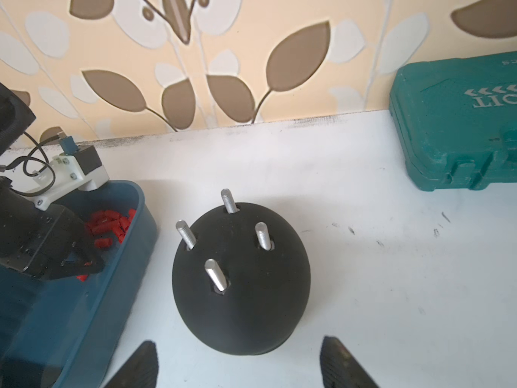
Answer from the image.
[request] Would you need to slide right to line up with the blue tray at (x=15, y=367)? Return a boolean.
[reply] False
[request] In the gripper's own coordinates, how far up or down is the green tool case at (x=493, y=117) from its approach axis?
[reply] Up 4.9cm
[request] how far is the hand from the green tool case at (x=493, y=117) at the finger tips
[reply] About 36.2cm
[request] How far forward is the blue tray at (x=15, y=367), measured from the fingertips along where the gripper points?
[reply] About 11.9cm
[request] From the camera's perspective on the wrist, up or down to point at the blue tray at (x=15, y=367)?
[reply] Down
